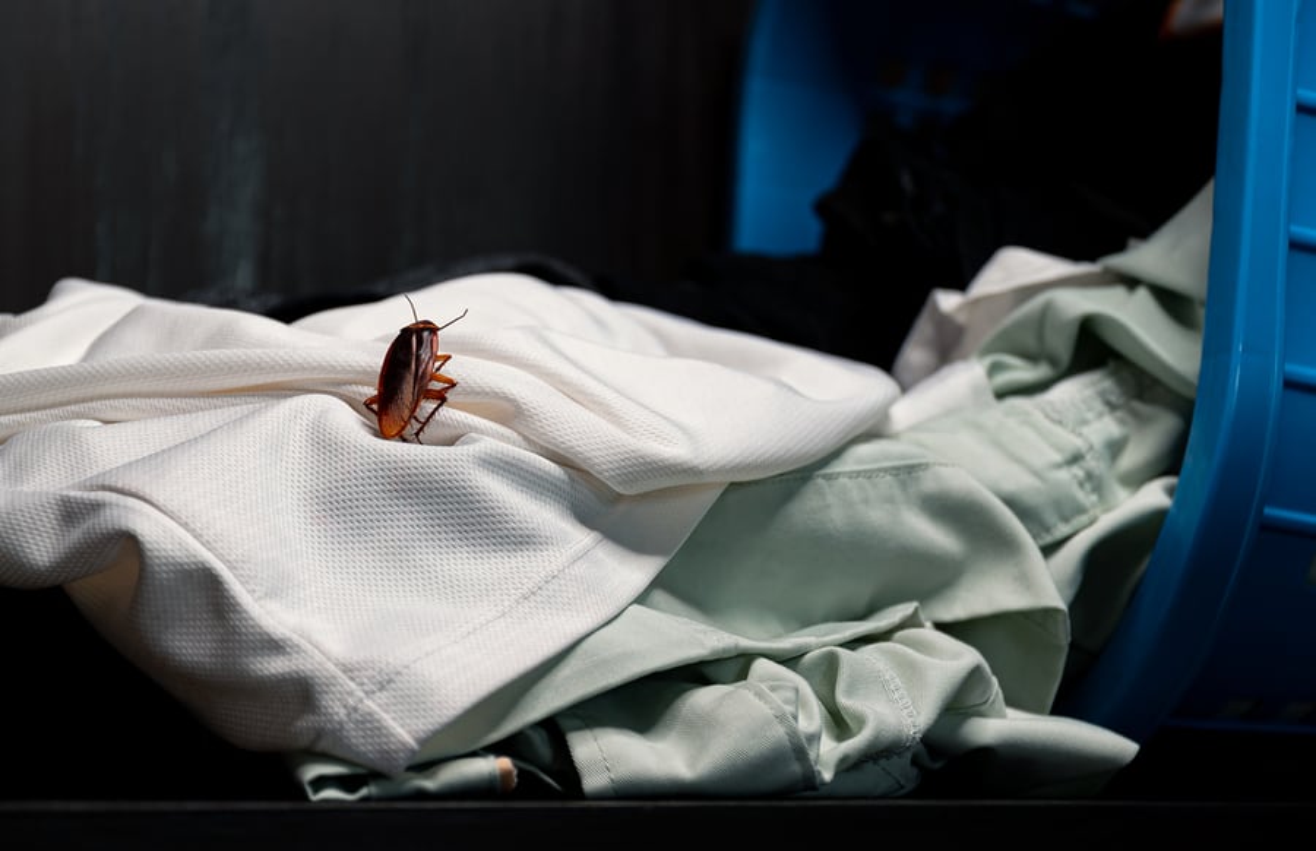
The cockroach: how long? 3.5 cm
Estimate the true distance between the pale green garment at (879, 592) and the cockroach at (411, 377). 17.7 cm
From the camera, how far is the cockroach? 54.5 cm
